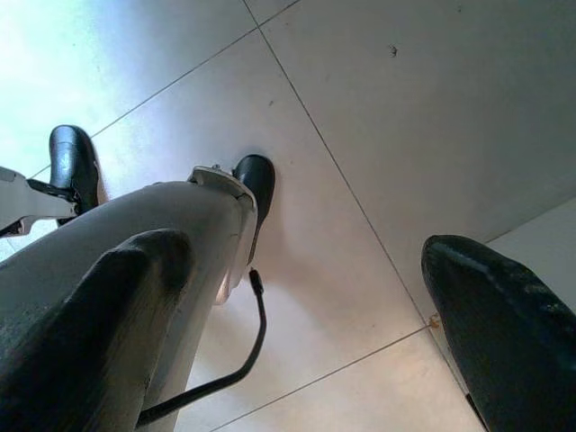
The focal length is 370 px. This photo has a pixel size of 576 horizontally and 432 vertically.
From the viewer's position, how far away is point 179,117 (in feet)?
1.93

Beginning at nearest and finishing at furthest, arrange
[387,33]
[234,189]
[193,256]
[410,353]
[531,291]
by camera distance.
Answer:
1. [531,291]
2. [193,256]
3. [234,189]
4. [387,33]
5. [410,353]

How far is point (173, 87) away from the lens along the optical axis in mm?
582

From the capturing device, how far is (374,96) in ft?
1.87

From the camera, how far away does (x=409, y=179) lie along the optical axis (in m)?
0.59

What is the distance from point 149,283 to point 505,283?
0.07m

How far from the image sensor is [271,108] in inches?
22.86

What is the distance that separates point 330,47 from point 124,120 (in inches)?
13.79

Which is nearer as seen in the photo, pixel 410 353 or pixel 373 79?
pixel 373 79

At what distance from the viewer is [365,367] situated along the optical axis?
66.4cm

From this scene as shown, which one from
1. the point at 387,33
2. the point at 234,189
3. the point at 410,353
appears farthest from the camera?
the point at 410,353

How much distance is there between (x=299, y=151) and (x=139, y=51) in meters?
0.30

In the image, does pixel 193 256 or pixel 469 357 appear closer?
pixel 469 357

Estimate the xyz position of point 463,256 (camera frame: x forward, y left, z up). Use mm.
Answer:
(81, -39, -10)

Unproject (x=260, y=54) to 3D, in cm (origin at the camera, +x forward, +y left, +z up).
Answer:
(56.7, 4.3, 24.4)

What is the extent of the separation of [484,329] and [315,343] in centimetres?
62.4

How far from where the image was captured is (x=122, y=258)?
75mm

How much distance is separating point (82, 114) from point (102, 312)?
641 mm

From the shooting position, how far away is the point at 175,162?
0.60m

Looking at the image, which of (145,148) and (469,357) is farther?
(145,148)

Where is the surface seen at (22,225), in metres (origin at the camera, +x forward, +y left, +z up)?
(0.522, 0.383, -0.021)

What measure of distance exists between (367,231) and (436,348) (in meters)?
0.25

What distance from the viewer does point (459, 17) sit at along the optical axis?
54.5 cm
